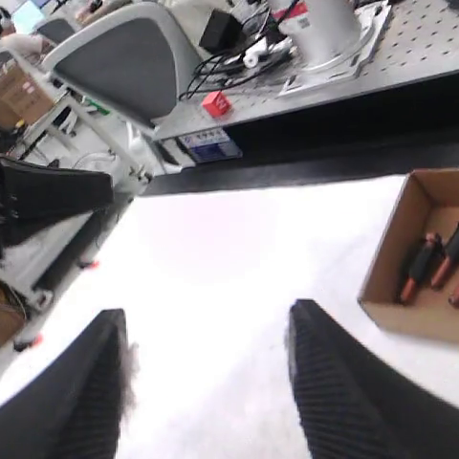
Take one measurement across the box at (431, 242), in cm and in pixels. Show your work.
Real size ≈ 15.4 cm
Endpoints: (431, 169), (431, 339)
Size in the image = 339 - 169 = 170 px
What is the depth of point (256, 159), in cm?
73.6
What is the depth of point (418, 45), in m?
0.569
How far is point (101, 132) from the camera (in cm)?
257.8
